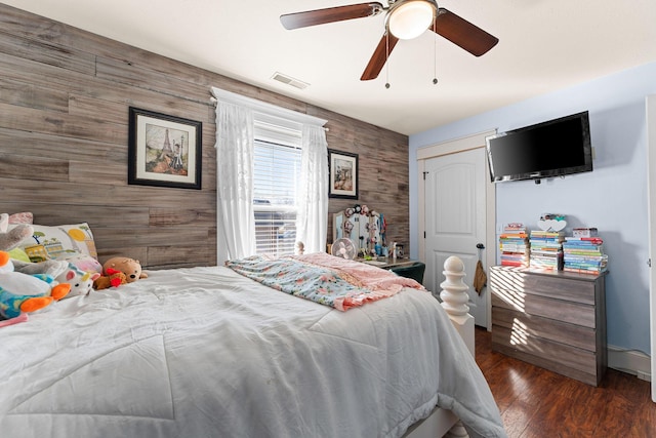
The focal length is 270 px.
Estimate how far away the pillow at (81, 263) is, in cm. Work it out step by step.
Opposite edges: (60, 253), (101, 272)
Physical size ≈ 23.7 cm
Apparent size = √((101 - 60)² + (272 - 253)²) = 45 px
Depth = focal length × physical size / apparent size = 270 × 23.7 / 45 = 142.2 cm
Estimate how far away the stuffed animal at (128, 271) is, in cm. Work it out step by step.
Opposite edges: (103, 273), (146, 273)
Physical size ≈ 25.3 cm
Apparent size = 146 - 103 = 43 px
Depth = focal length × physical size / apparent size = 270 × 25.3 / 43 = 158.9 cm
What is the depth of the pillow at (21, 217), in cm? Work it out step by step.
Opposite edges: (9, 218), (33, 217)
Physical size ≈ 13.7 cm
Apparent size = √((33 - 9)² + (218 - 217)²) = 24 px
Depth = focal length × physical size / apparent size = 270 × 13.7 / 24 = 154.1 cm
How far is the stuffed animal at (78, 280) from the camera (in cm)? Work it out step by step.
Opposite edges: (56, 277), (93, 290)
Physical size ≈ 17.7 cm
Apparent size = √((93 - 56)² + (290 - 277)²) = 39 px
Depth = focal length × physical size / apparent size = 270 × 17.7 / 39 = 122.5 cm
